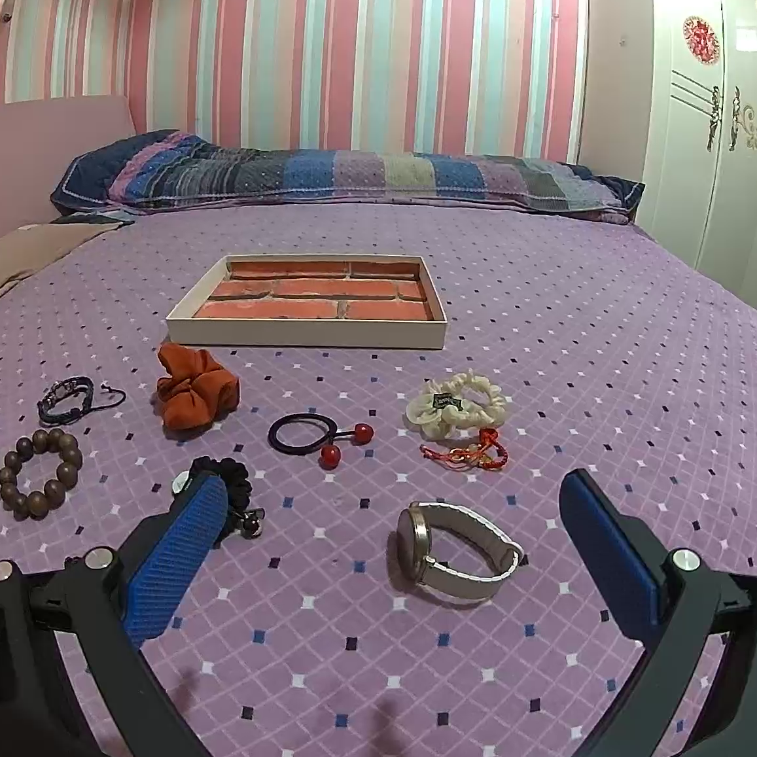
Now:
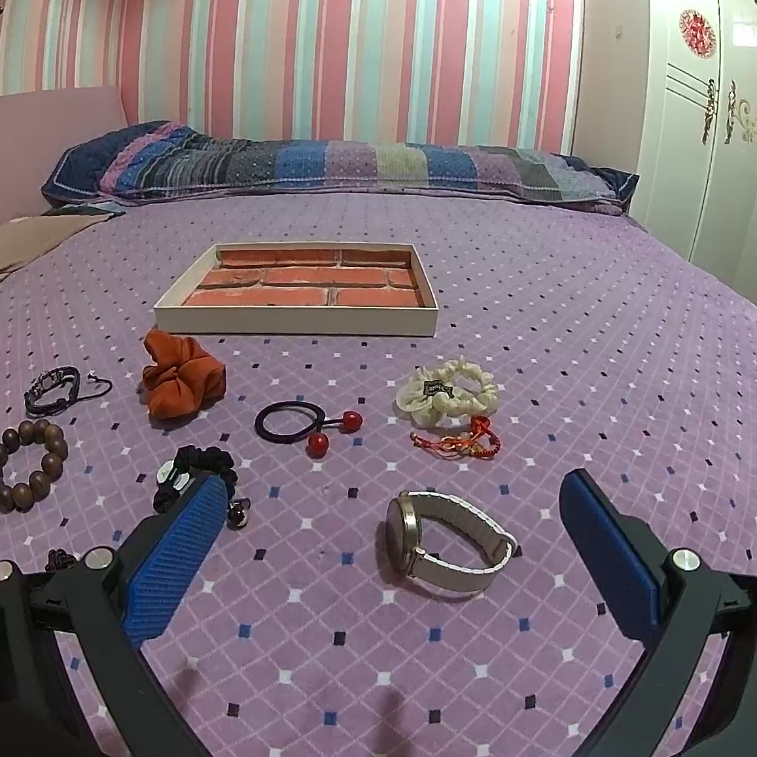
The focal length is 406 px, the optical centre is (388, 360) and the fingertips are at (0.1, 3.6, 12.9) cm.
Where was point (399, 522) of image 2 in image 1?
[410, 532]
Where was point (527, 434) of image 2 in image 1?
[534, 446]
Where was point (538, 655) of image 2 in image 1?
[543, 660]
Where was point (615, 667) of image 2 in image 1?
[617, 671]
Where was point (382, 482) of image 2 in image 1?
[393, 493]
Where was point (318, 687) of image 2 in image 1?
[330, 690]
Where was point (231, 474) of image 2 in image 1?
[246, 484]
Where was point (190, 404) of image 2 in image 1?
[205, 416]
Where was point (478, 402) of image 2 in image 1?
[486, 415]
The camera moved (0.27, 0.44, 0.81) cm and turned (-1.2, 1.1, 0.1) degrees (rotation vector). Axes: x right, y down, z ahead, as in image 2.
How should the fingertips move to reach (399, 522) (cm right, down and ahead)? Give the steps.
In image 1: (410, 532)
Lens distortion: small
Without the rotation = (410, 532) rotated by (1.2, -1.1, -0.1) degrees = (402, 522)
Shift in x = 402 - 399 = 3 px, too small to triangulate
Depth ≈ 21.2 cm
Right of the camera ≈ 0.7 cm
Down from the camera ≈ 9.0 cm
From the fingertips = (right, down, depth) - fingertips = (0.7, 9.0, 21.2) - (0.1, 3.6, 12.9) = (0.6, 5.4, 8.3) cm
Between the fingers? no
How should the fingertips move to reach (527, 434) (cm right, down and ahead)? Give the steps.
In image 1: (534, 446)
Lens distortion: small
Without the rotation = (534, 446) rotated by (1.2, -1.1, -0.1) degrees = (525, 436)
Shift in x = 525 - 527 = -2 px, too small to triangulate
Depth ≈ 32.0 cm
Right of the camera ≈ 11.6 cm
Down from the camera ≈ 6.2 cm
From the fingertips = (right, down, depth) - fingertips = (11.6, 6.2, 32.0) - (0.1, 3.6, 12.9) = (11.5, 2.6, 19.1) cm
Between the fingers? no
